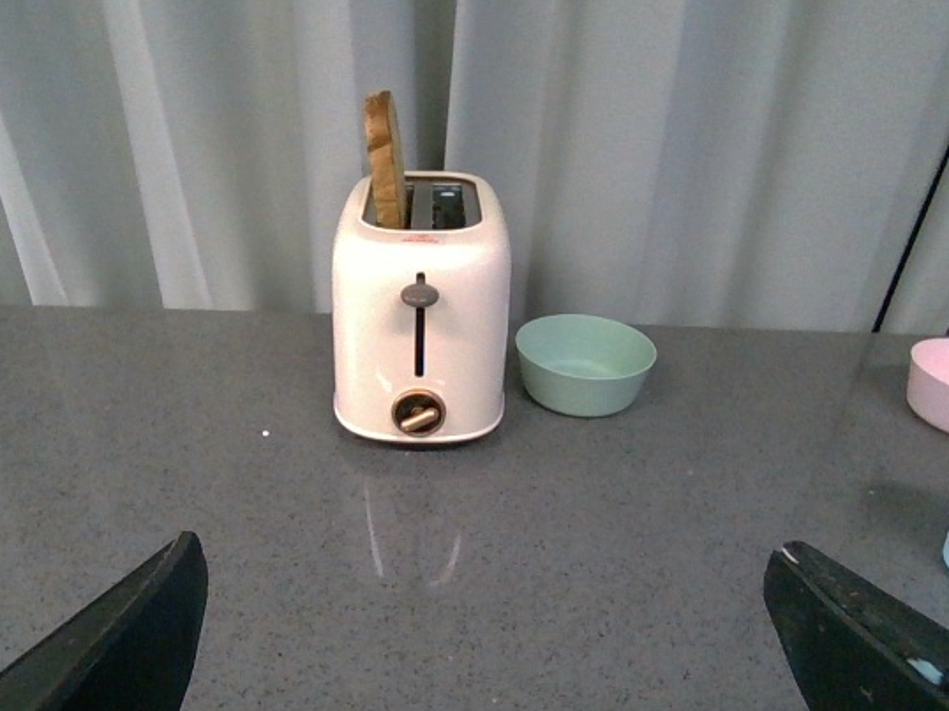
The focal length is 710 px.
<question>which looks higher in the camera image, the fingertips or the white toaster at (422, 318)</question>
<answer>the white toaster at (422, 318)</answer>
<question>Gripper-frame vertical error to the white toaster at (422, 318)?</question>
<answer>down by 0.110 m</answer>
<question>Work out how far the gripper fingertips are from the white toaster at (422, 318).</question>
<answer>0.377 m</answer>
